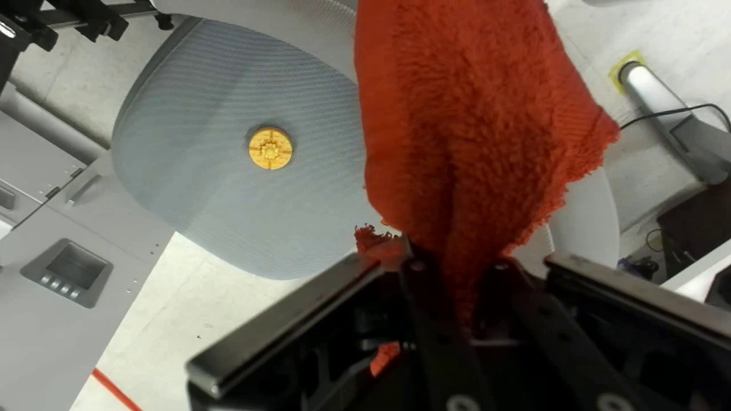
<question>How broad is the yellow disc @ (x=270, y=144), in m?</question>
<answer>Around 0.070 meters, I'd say.</answer>
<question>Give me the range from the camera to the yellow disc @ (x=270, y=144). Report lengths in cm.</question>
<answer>It's roughly 69.1 centimeters from the lens.</answer>
